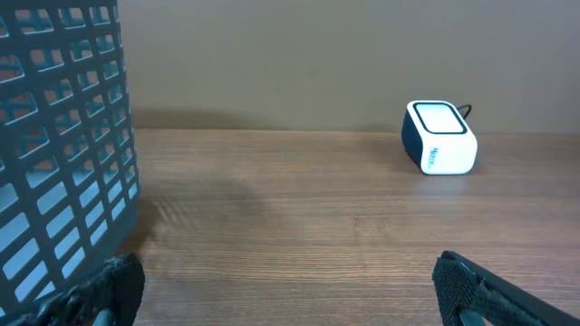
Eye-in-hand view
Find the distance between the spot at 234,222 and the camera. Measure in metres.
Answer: 0.371 m
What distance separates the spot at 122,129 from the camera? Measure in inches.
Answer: 11.5 in
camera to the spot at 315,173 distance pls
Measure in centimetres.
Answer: 47.5 cm
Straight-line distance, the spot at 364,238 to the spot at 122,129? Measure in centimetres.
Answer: 29.0 cm
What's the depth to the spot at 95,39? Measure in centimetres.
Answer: 23.5 cm
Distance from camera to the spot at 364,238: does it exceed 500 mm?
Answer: nope
